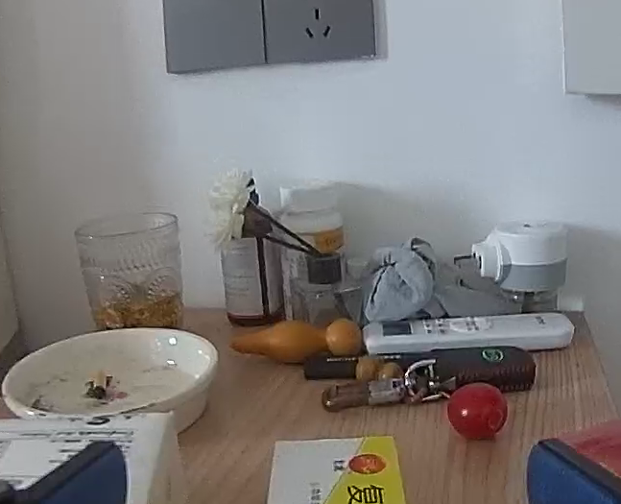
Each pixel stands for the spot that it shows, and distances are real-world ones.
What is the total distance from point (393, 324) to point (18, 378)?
0.808 feet

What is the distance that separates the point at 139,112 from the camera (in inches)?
22.48

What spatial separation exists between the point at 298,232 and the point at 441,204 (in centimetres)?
11.2

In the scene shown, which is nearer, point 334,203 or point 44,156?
point 334,203

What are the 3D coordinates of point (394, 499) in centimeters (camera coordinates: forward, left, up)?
(24.4, -3.0, -8.8)

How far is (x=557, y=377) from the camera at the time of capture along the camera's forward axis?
41.7 centimetres

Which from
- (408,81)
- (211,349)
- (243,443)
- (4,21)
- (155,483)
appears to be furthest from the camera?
(4,21)

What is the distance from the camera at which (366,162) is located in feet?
1.77

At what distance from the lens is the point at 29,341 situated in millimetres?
652

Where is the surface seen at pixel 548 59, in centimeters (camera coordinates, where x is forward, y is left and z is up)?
(48.6, -17.2, 14.1)

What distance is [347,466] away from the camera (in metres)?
0.27

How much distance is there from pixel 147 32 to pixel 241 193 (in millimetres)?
181

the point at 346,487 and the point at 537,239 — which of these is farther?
the point at 537,239

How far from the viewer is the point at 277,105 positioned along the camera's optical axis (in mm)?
544

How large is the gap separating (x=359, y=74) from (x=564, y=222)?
19.0 centimetres

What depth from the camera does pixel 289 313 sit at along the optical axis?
0.52 m

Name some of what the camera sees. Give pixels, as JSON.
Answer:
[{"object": "tissue pack", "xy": [145, 503]}]

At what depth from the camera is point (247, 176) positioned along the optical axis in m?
0.48
